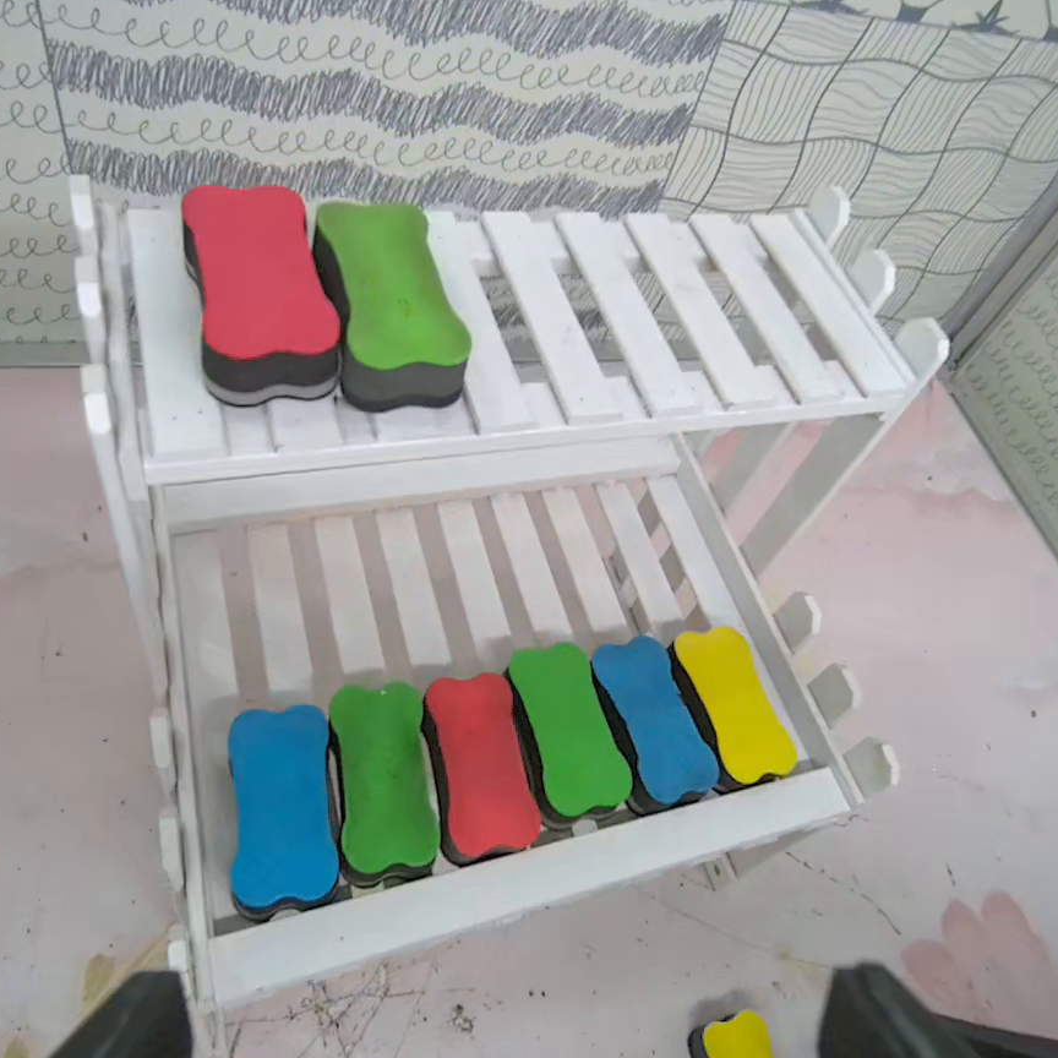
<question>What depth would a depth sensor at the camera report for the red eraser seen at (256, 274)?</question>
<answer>The red eraser seen at (256, 274) sits about 24.2 cm away.</answer>
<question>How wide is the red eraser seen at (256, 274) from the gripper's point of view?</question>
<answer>roughly 3.4 cm</answer>
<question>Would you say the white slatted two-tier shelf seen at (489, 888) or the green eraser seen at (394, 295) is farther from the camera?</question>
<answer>I'd go with the white slatted two-tier shelf.</answer>
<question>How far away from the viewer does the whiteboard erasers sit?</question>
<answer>Roughly 35.0 cm.</answer>
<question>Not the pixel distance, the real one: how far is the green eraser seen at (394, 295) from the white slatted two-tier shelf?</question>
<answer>It comes to 20.8 cm.</answer>
